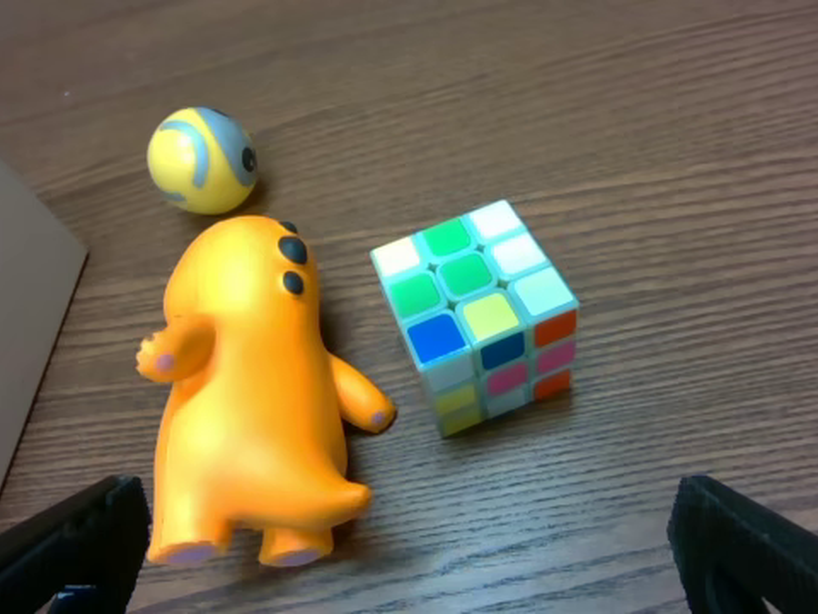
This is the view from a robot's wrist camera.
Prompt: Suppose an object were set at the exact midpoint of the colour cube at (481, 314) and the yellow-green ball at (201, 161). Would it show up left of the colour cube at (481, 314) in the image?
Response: yes

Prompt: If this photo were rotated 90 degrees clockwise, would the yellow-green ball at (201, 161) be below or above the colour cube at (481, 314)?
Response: above

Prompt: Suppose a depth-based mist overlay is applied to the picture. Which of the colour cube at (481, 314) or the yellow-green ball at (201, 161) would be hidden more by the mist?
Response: the yellow-green ball

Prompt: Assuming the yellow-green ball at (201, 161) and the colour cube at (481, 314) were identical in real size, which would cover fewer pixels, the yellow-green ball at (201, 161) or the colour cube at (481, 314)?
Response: the yellow-green ball

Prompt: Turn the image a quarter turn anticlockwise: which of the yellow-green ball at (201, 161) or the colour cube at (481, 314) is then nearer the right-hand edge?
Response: the colour cube

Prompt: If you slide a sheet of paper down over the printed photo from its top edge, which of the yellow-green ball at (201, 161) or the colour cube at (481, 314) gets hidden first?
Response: the yellow-green ball

